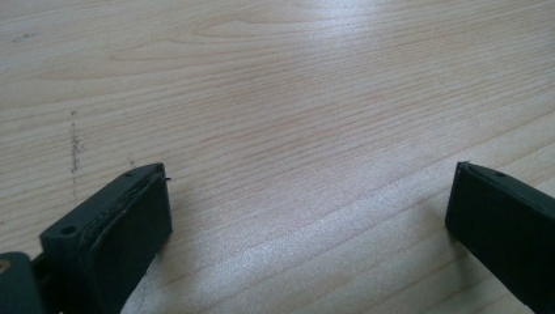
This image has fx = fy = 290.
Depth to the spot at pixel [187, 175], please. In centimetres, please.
10.5cm
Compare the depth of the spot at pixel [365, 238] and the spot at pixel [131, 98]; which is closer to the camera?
The spot at pixel [365, 238]
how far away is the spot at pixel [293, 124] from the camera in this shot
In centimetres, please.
11.4cm
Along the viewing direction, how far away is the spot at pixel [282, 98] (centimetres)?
12.0cm
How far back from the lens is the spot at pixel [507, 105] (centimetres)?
11.6cm
